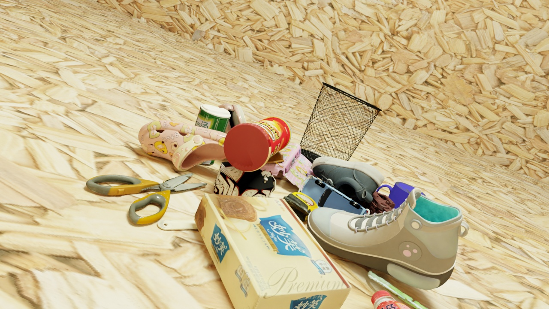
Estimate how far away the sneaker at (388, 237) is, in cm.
65.3
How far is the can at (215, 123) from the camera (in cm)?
85.9
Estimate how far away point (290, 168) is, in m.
0.953
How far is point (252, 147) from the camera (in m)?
0.746
